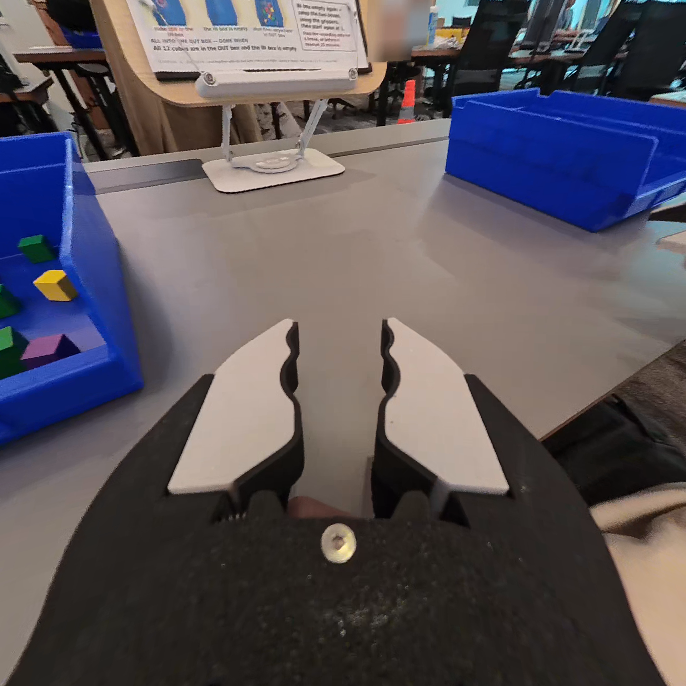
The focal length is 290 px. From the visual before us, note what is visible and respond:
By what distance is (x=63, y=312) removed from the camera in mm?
256

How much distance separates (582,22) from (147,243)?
5.537 m

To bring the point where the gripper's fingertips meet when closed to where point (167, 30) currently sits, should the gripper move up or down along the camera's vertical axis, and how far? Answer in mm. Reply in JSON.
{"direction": "up", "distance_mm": 336}

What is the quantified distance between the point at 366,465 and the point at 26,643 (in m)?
0.164

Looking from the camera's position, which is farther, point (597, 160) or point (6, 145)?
point (597, 160)

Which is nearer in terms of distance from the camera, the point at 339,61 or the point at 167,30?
the point at 167,30

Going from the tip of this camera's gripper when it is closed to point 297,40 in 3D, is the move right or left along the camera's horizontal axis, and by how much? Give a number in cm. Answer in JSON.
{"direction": "left", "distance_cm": 5.7}

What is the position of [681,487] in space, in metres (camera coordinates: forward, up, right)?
(0.251, -0.126, 0.295)

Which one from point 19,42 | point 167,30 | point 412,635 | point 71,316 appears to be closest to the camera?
point 412,635

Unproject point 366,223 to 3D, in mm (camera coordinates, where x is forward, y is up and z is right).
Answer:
(380, 157, 31)

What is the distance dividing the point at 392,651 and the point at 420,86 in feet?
19.066

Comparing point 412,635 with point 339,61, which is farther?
point 339,61

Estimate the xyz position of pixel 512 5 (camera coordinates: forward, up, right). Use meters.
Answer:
(2.053, 2.410, 1.207)

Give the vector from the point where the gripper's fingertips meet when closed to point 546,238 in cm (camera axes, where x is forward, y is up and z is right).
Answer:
(21.1, 11.9, 25.2)

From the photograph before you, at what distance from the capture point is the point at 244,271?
1.001ft

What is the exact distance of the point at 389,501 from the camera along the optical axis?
0.157 m

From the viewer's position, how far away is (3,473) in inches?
6.55

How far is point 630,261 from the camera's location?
0.319 meters

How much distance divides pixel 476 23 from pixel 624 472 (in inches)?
121.40

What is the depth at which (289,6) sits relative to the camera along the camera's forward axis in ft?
1.179

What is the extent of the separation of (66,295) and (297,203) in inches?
11.63

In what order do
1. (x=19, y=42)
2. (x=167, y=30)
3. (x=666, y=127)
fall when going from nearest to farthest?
(x=167, y=30) < (x=666, y=127) < (x=19, y=42)

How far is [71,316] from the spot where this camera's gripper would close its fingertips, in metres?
0.263

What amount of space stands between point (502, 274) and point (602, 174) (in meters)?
0.177

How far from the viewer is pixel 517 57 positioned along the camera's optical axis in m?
2.557

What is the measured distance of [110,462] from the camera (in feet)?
0.561

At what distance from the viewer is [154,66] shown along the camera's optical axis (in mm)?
319
